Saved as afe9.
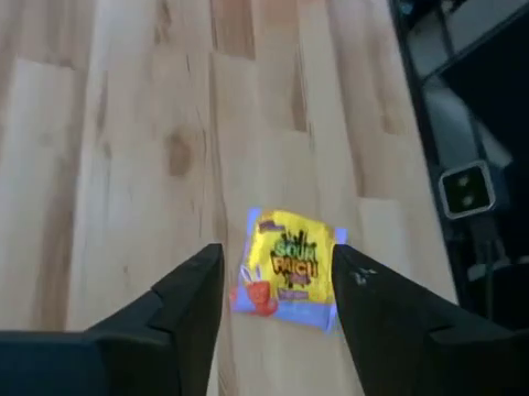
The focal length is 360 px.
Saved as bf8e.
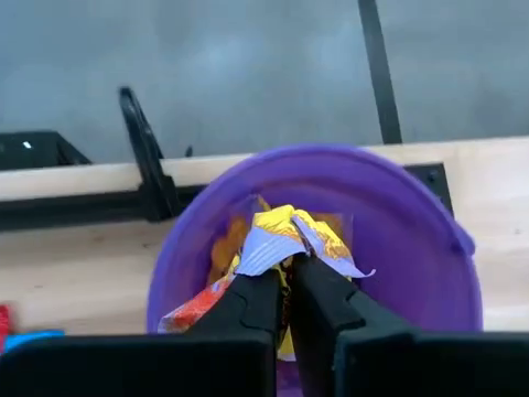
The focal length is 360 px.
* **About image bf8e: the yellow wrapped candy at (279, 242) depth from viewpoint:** 97 millimetres
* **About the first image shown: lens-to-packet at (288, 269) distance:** 252 millimetres
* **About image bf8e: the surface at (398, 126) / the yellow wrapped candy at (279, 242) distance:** 1283 millimetres
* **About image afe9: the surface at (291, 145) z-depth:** 301 millimetres
